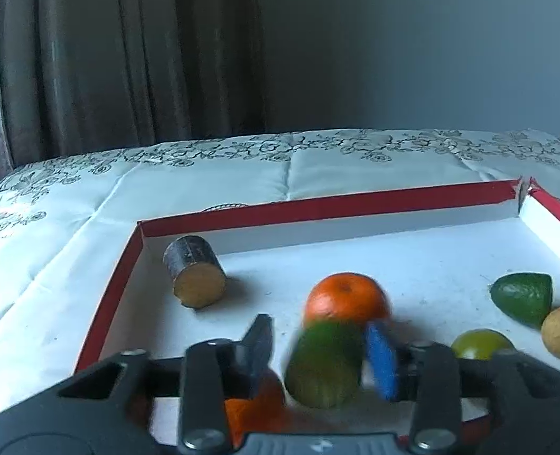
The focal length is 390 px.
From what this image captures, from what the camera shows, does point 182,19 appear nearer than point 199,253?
No

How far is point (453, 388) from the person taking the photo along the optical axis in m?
0.074

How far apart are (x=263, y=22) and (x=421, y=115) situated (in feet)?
1.877

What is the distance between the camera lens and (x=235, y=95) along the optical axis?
118.4cm

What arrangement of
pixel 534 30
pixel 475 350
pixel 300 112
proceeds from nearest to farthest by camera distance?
pixel 475 350
pixel 534 30
pixel 300 112

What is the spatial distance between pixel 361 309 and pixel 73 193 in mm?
387

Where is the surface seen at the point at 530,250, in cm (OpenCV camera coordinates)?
(18.9, 1.7, 25.5)

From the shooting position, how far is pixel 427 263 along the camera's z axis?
0.256 metres

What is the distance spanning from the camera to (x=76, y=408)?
0.066m

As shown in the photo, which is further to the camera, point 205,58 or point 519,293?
point 205,58

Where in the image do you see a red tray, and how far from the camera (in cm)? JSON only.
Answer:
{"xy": [327, 205], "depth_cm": 28.6}

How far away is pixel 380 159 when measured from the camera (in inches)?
17.63

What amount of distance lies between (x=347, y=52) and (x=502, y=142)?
2.295ft

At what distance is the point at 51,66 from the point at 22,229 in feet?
1.279

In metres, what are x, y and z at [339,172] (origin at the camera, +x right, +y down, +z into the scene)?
(0.063, -0.060, 0.418)

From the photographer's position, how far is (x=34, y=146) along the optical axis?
0.614m

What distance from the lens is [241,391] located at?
9.9 centimetres

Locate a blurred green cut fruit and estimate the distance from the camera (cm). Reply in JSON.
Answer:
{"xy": [324, 366], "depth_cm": 13.5}

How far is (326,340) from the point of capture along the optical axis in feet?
0.461
